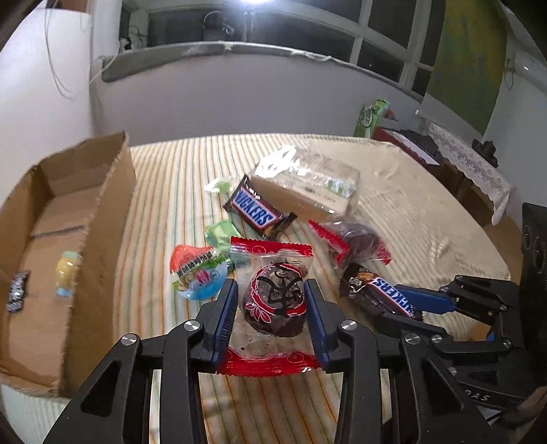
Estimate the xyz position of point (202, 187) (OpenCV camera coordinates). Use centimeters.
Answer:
(-8.1, -3.9, 23.6)

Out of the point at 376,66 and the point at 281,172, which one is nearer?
the point at 281,172

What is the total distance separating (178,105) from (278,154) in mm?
588

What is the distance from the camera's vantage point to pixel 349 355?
62 mm

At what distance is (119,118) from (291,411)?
84.9cm

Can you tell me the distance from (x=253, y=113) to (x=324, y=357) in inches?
32.20

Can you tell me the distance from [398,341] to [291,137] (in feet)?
1.211

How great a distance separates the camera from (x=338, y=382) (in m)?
0.109

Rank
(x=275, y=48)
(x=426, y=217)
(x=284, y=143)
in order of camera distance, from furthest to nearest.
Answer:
(x=275, y=48)
(x=284, y=143)
(x=426, y=217)

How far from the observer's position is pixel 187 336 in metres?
0.066

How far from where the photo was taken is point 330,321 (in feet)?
0.259

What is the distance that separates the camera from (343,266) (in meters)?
0.157

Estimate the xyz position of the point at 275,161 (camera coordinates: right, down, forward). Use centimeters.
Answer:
(0.2, -6.6, 23.3)

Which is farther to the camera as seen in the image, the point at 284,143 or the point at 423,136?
the point at 423,136

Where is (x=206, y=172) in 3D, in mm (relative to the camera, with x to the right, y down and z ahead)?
(-85, -64, 260)

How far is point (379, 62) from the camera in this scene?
136.7 cm

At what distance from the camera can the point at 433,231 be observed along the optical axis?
243 mm

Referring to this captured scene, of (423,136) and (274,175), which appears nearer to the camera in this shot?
(274,175)

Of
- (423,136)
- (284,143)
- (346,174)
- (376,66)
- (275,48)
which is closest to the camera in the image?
(346,174)

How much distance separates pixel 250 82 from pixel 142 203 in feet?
2.123

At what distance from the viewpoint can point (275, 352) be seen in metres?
0.091

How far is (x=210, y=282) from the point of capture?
5.40 inches

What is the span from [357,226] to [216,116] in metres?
0.711
